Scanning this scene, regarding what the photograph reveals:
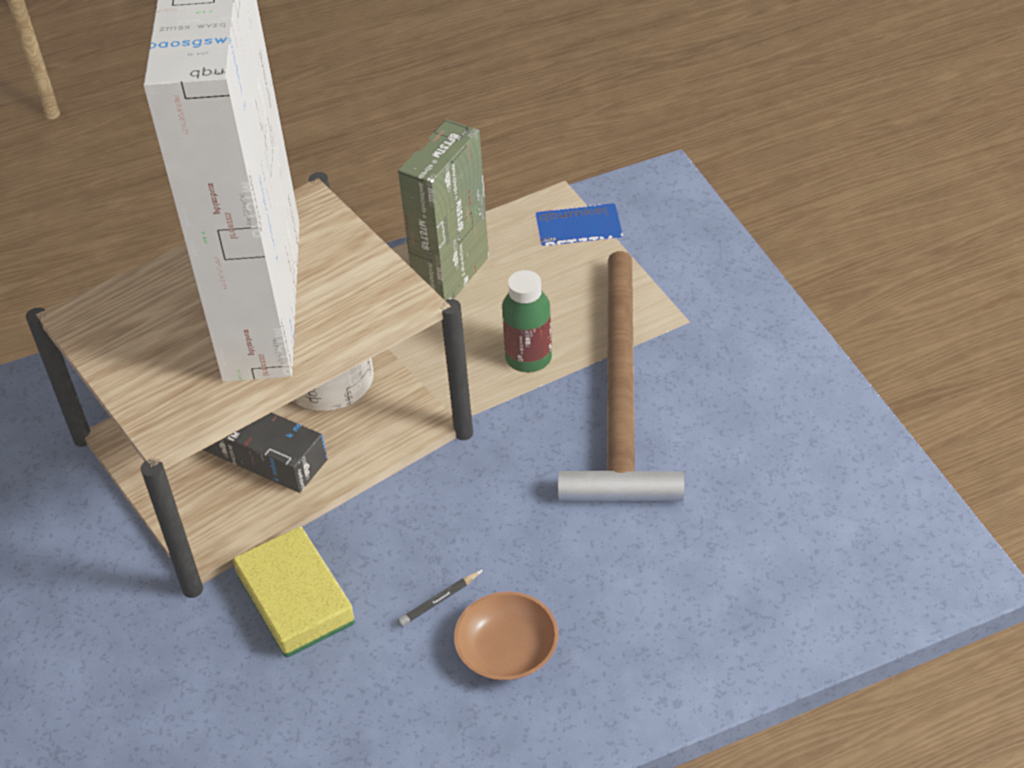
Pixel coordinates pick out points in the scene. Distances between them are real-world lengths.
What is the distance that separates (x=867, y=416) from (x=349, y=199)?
4.946 ft

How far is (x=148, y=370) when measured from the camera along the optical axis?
131.6 centimetres

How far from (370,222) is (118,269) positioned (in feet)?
1.43

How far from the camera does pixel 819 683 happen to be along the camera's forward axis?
1.28 metres

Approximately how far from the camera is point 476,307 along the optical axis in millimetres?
1585

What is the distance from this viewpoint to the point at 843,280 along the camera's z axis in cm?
259.9

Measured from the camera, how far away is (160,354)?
132.8cm

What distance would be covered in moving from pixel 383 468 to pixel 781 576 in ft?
1.21

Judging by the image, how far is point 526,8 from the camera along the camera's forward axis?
10.378 feet

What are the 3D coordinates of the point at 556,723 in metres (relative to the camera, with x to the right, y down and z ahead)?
(0.035, 0.271, 1.263)

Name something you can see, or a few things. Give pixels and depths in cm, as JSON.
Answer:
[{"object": "box", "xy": [445, 208], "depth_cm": 150.6}]

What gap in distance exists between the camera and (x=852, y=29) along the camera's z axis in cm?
306.5

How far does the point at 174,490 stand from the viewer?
143.0 centimetres

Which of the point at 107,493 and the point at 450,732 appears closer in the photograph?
the point at 450,732

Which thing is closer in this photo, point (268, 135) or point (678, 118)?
point (268, 135)

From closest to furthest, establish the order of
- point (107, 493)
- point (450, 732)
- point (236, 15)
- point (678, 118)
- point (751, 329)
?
point (236, 15) < point (450, 732) < point (107, 493) < point (751, 329) < point (678, 118)

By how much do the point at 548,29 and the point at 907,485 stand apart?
6.224 feet

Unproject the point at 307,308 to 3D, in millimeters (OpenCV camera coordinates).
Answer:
(-175, -65, 1357)
